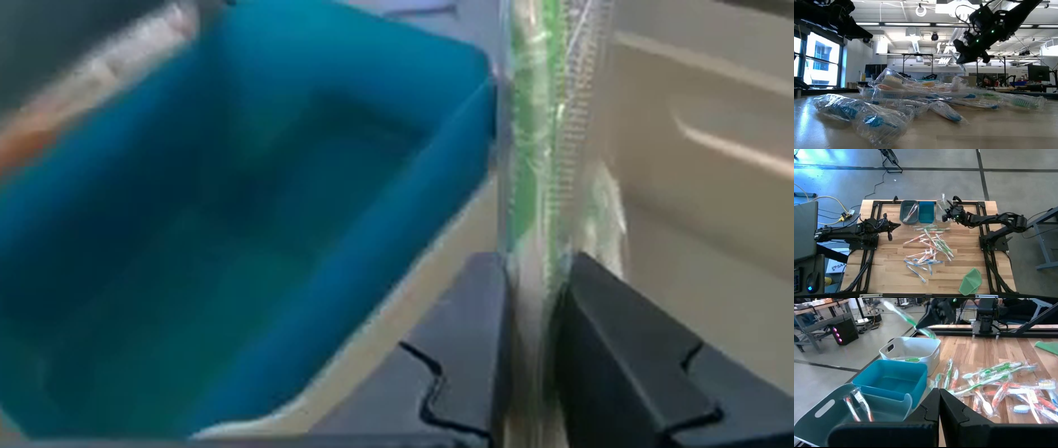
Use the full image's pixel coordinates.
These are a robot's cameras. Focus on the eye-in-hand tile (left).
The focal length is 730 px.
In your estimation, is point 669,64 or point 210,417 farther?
point 669,64

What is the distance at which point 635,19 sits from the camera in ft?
5.460

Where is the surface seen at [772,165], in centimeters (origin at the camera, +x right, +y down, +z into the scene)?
(11.9, -1.8, 21.9)

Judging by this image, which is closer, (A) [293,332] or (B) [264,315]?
(A) [293,332]

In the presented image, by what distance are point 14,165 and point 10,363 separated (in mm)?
96

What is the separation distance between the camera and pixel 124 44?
1.053 feet

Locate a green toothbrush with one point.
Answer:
[534, 41]

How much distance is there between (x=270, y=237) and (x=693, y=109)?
0.175 meters

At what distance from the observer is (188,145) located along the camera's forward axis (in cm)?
31.7

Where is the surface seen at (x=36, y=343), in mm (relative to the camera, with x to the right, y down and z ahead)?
(-134, 44, 293)

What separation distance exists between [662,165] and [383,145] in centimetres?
12.7

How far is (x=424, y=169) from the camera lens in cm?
23.4

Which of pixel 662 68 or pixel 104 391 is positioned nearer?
pixel 662 68

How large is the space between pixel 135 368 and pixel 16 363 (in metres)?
0.041

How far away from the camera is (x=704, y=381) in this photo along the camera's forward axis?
0.214ft

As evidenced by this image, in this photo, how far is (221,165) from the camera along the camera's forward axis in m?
0.333

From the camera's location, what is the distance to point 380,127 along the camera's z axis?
0.327 metres

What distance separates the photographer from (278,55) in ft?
1.065
